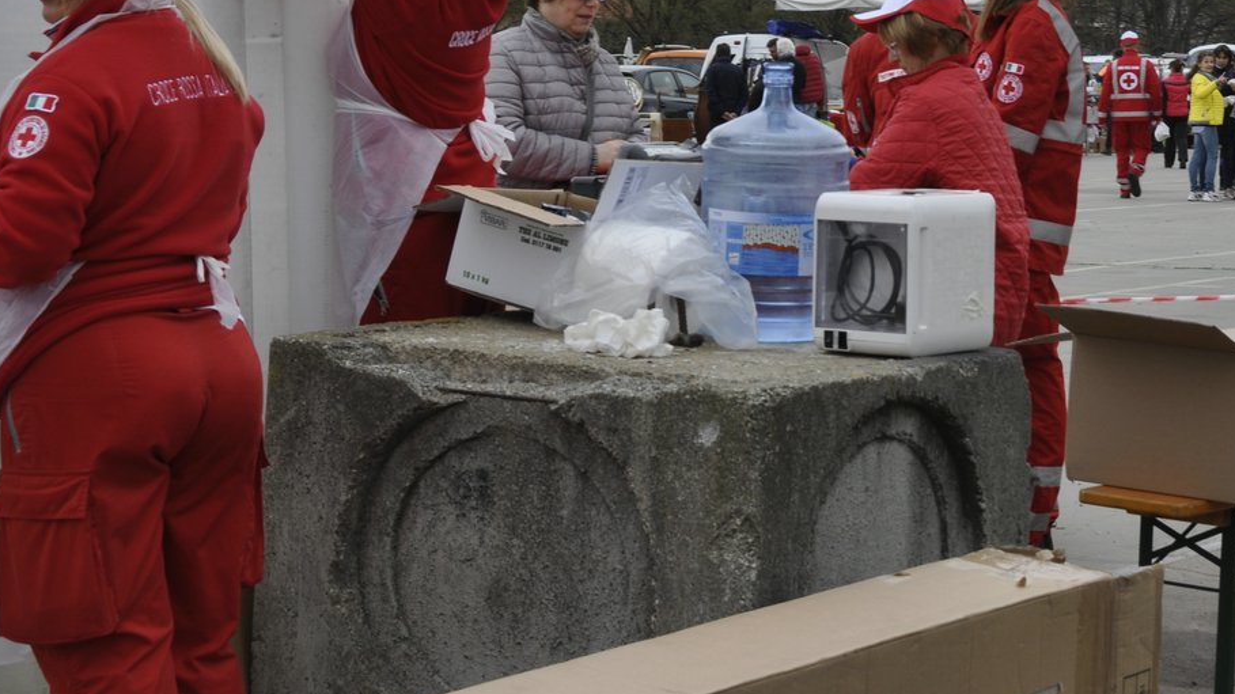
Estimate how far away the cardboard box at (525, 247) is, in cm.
422.3
